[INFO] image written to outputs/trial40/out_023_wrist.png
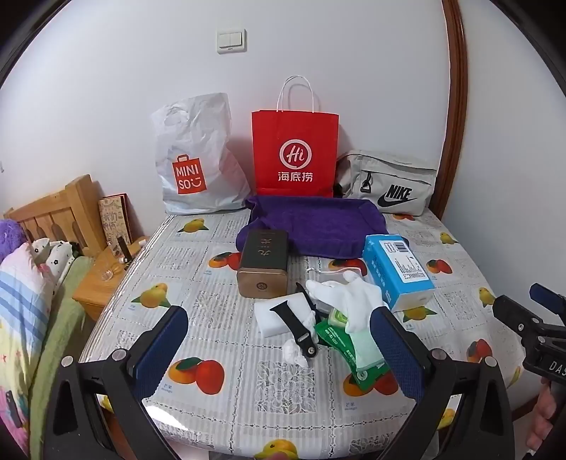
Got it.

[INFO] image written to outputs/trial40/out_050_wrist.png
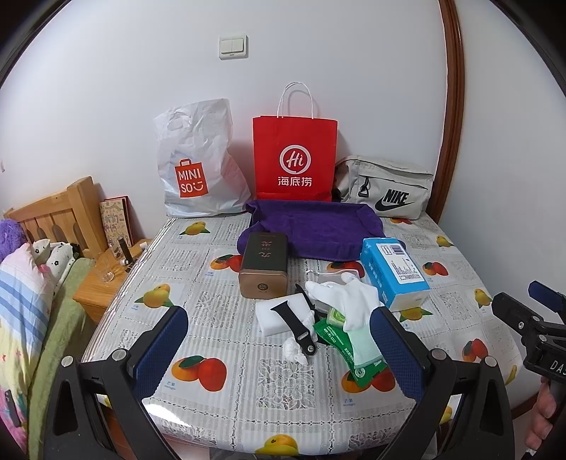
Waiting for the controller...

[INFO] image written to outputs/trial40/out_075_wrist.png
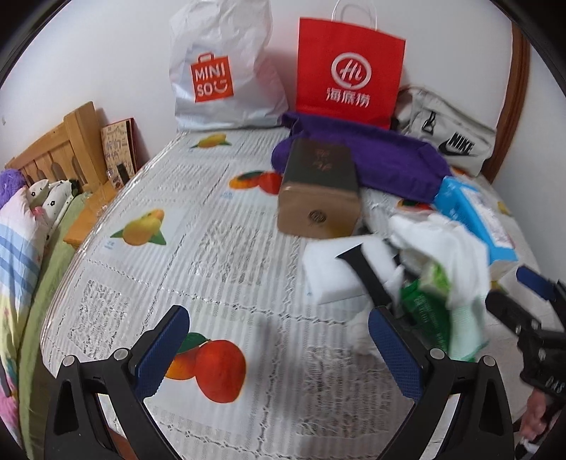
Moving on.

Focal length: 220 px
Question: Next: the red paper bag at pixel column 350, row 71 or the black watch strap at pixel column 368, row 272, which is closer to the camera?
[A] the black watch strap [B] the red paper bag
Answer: A

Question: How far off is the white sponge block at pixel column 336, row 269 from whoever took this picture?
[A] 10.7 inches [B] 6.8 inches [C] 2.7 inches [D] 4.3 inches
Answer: B

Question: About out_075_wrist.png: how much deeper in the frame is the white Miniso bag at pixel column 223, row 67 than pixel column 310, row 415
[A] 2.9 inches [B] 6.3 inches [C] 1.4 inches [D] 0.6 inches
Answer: B

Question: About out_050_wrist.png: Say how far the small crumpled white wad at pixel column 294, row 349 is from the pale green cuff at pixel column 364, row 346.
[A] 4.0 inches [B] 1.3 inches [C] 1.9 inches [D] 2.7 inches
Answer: A

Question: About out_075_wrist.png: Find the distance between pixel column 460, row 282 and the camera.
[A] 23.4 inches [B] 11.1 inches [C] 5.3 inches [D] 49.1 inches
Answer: C

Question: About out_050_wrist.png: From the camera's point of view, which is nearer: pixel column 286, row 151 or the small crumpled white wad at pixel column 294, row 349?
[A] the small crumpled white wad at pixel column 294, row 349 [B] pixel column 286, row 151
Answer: A

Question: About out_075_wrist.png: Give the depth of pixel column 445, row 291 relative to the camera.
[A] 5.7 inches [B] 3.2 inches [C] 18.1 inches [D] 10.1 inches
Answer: A

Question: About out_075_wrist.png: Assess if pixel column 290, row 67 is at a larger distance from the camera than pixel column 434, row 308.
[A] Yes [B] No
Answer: A

